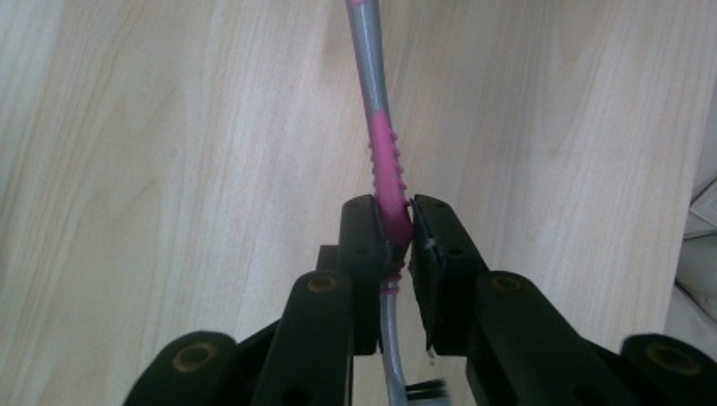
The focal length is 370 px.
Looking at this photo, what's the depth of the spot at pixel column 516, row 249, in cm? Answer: The depth is 16.6 centimetres.
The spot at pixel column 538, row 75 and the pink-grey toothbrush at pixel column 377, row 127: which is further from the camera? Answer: The spot at pixel column 538, row 75 sits farther back.
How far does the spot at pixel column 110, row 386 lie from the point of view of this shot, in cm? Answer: Its depth is about 15.4 centimetres.
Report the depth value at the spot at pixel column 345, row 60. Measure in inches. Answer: It's 6.4 inches away.
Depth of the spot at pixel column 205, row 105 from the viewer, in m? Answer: About 0.159 metres from the camera.
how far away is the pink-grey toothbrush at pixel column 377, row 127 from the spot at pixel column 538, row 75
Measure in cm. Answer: That's roughly 11.5 centimetres.
